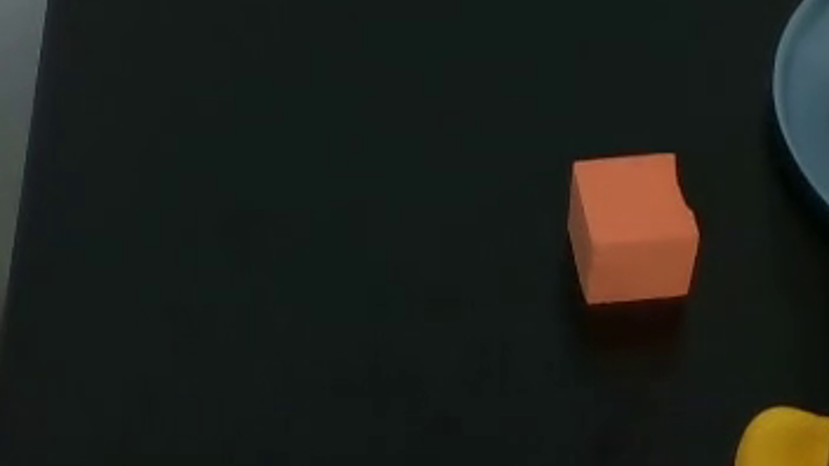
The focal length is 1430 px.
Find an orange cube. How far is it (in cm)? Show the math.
Position in the image: (634, 238)
Endpoints: (626, 159), (639, 299)
Size in the image = sqrt((639 - 626)**2 + (299 - 159)**2) = 141 px
True size ~ 5.5 cm
Distance = focal length * true size / size in the image = 1430 * 5.5 / 141 = 55.8 cm
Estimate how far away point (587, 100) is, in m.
0.64
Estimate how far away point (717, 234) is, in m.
0.58
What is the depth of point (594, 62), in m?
0.66
